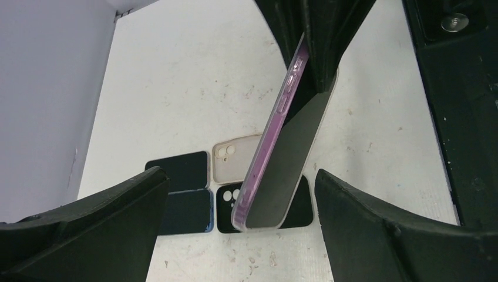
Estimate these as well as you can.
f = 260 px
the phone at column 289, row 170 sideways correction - 4 centimetres right
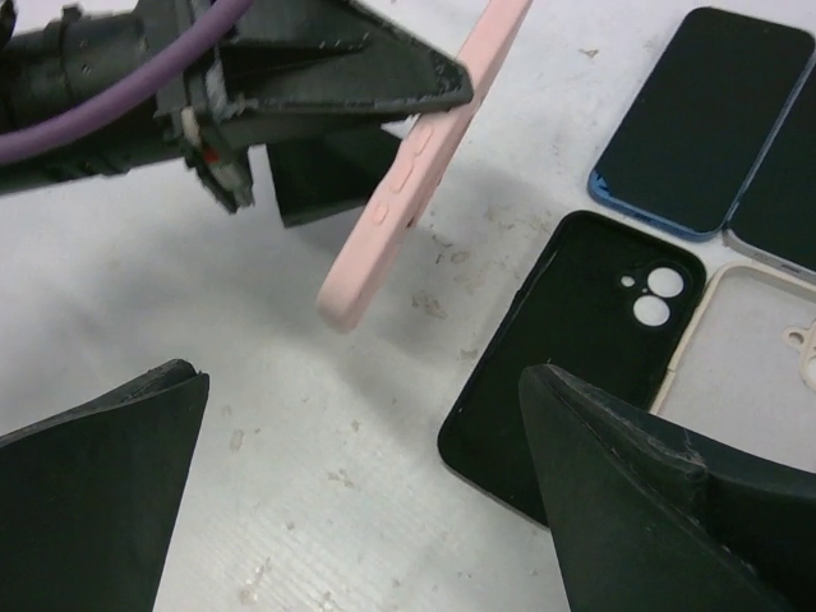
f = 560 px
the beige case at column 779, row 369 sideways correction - 19 centimetres right
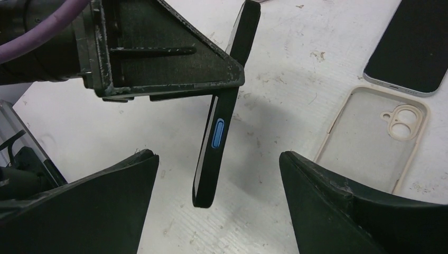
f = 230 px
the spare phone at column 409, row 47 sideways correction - 21 centimetres right
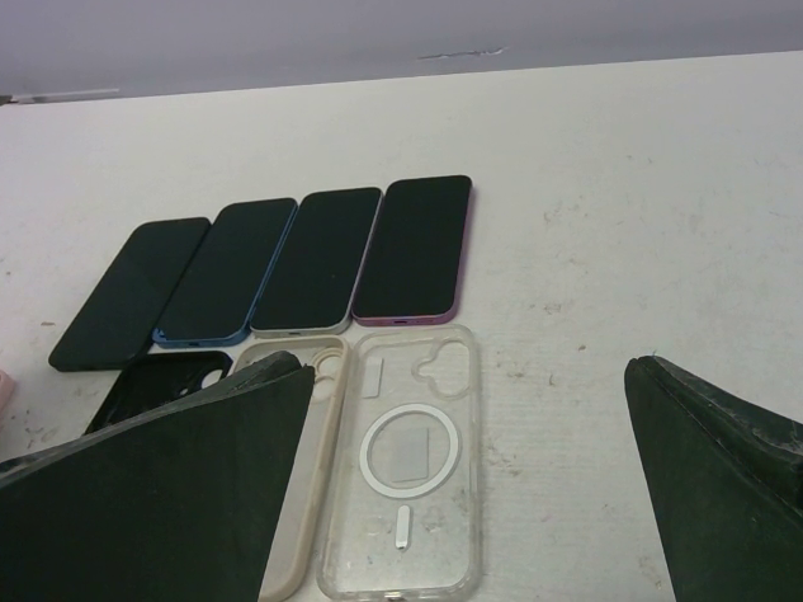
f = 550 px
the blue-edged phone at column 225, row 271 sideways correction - 18 centimetres left
